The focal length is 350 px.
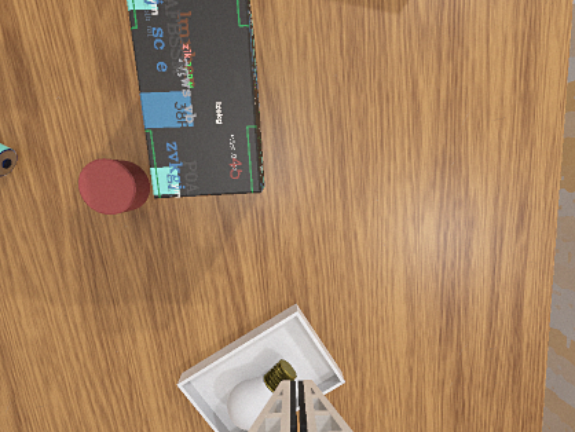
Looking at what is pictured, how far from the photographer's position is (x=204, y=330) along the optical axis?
0.244 metres

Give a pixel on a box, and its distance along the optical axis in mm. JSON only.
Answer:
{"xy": [196, 66], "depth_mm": 141}

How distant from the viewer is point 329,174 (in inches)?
9.29

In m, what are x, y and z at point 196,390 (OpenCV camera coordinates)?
(-0.067, 0.128, 0.244)

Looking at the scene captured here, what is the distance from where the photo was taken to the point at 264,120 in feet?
0.756

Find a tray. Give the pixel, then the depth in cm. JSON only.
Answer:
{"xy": [256, 363], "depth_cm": 24.5}

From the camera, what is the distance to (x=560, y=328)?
592mm

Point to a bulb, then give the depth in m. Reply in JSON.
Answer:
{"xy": [256, 394], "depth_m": 0.220}

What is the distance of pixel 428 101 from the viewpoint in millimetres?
234

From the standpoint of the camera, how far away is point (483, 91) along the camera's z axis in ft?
0.770

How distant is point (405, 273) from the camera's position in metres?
0.246

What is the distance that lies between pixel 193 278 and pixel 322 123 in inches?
5.31

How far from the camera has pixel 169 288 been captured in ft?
0.785

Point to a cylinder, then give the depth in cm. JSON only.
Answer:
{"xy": [113, 186], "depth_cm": 20.5}

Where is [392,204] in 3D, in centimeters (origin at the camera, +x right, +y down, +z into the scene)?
(7.3, -0.7, 24.0)
